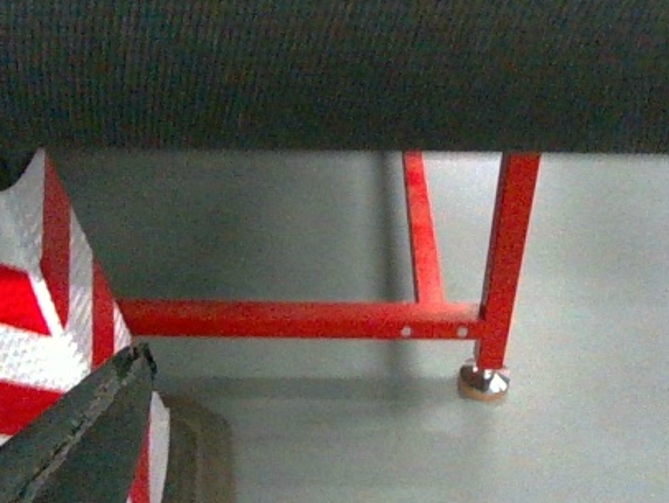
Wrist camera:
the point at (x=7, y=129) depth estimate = 13.9 centimetres.
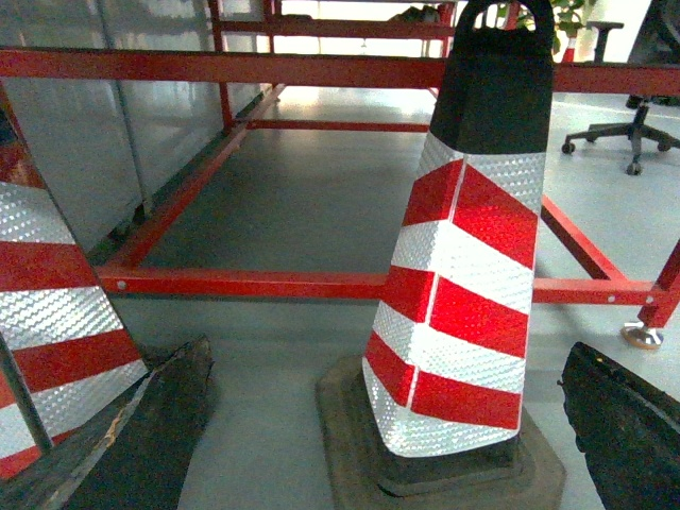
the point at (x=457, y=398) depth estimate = 56.9 centimetres.
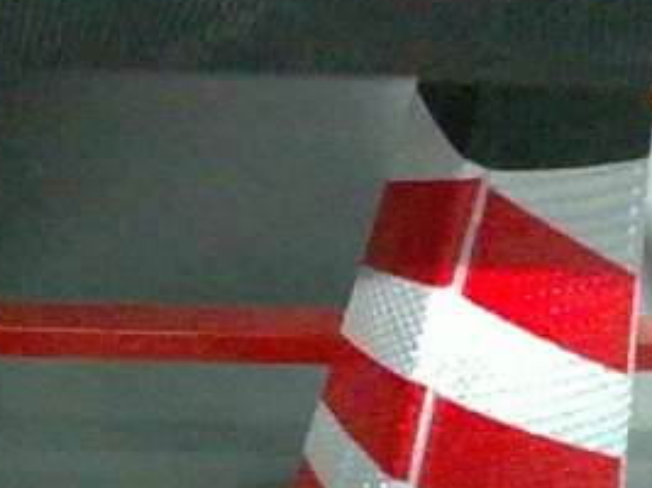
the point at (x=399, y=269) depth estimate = 58.9 centimetres.
